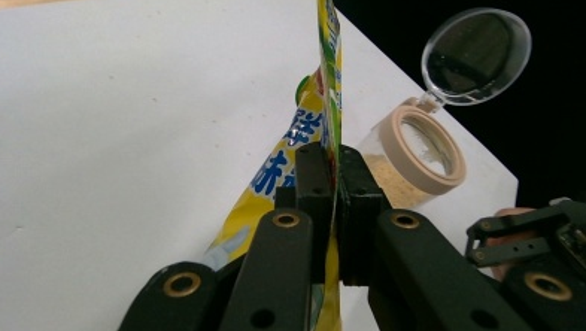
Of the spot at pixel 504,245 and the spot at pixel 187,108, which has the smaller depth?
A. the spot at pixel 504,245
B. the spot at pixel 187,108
A
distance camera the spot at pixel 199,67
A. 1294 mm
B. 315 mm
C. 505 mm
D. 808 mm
B
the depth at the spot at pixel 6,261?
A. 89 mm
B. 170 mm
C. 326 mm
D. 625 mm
B
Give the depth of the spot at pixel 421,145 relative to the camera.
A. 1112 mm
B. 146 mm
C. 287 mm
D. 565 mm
C
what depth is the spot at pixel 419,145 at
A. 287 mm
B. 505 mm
A
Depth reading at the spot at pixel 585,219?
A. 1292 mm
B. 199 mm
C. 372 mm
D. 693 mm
B
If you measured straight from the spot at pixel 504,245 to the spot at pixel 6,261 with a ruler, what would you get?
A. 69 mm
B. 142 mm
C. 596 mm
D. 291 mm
D
